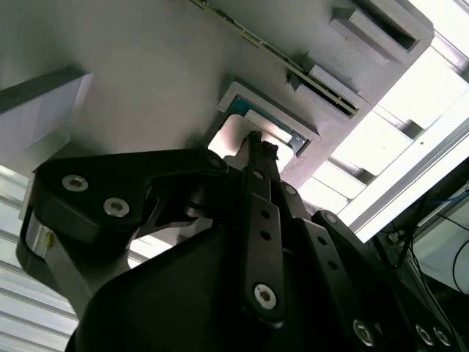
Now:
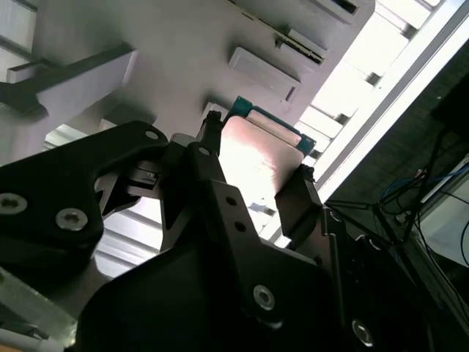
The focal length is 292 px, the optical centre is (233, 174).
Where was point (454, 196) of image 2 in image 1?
[450, 220]
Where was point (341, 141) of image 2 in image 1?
[362, 203]
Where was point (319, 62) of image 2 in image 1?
[351, 114]
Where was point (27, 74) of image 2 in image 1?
out of view
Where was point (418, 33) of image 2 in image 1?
out of view
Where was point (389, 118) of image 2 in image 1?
[427, 180]
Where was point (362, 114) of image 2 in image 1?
[392, 173]
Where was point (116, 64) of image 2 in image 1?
[50, 100]
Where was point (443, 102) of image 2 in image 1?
hidden
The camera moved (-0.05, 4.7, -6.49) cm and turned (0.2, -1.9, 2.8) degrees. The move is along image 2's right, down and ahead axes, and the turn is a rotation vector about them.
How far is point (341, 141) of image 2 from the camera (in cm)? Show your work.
Match in image 1: (362, 203)
Lens distortion: small
Corrected for the turn = (362, 203) rotated by (-0.2, 1.9, -2.8) degrees = (375, 198)
Parallax in y = 198 − 141 = 57 px
Pixels from centre = 198 − 174 = 24 px
Depth = (focal length × move down − pixels from centre × move ahead) / parallax = (292 × 4.7 − 24 × (-6.49)) / 57 = (1372.4 − (-155.76)) / 57 = 1528.16 / 57 = 26.8 cm
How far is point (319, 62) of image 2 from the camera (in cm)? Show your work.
Match in image 1: (351, 114)
Lens distortion: small
Corrected for the turn = (351, 114) rotated by (-0.2, 1.9, -2.8) degrees = (359, 108)
Parallax in y = 108 − 62 = 46 px
Pixels from centre = 108 − 174 = -66 px
Depth = (focal length × move down − pixels from centre × move ahead) / parallax = (292 × 4.7 − (-66) × (-6.49)) / 46 = (1372.4 − 428.34) / 46 = 944.06 / 46 = 20.5 cm
